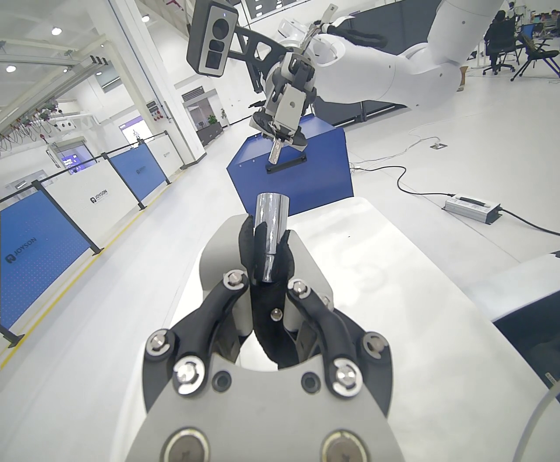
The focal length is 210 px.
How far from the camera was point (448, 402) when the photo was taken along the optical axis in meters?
0.231

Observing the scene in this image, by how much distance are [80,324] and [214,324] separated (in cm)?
235.1

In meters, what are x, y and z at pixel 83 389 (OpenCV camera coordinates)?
(-1.091, 0.916, 1.130)

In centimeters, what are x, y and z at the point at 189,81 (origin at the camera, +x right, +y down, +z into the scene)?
(-243.9, -476.5, 629.2)

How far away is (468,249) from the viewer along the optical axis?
1.045m

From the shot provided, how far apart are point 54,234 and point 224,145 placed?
16.559 ft

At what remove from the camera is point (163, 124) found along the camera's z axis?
5.626 metres

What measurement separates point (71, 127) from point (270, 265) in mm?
8046

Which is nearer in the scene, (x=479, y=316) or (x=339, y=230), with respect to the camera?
(x=479, y=316)

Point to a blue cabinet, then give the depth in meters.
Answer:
(297, 169), 0.712 meters

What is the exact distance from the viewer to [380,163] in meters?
2.222

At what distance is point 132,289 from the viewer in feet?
6.083

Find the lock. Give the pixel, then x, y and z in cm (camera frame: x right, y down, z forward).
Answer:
(271,239), at (0.2, 0.2, 11.6)

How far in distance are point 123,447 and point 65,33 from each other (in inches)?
274.30

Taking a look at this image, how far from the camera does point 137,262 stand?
7.442ft

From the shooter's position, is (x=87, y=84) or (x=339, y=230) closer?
(x=339, y=230)

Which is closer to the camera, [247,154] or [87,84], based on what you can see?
[247,154]

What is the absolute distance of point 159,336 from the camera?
74 millimetres

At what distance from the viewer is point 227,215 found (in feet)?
7.985
